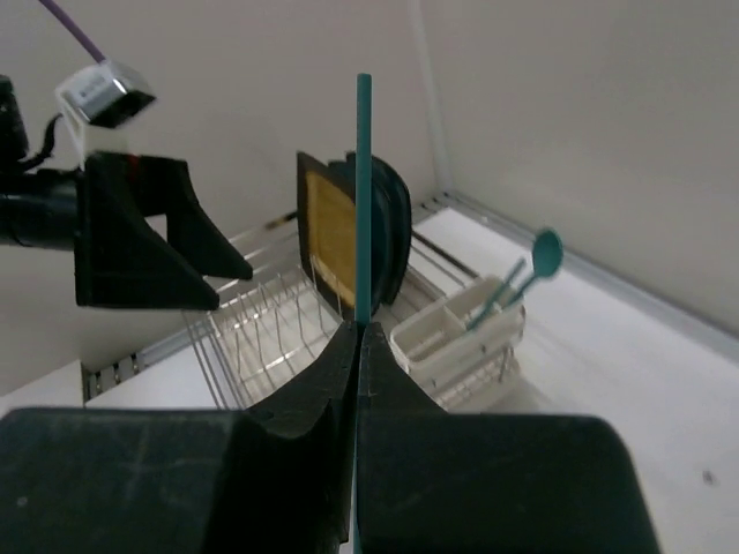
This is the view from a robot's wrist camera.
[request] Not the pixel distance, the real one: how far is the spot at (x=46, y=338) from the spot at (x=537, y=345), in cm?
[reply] about 73.6cm
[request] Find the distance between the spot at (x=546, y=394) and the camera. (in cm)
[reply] about 53.1cm
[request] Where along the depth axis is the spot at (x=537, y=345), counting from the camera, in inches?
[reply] about 23.2in
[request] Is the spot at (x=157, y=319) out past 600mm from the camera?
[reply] yes
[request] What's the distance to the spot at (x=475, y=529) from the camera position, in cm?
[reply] about 2.8cm
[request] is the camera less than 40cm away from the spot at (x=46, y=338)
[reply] no
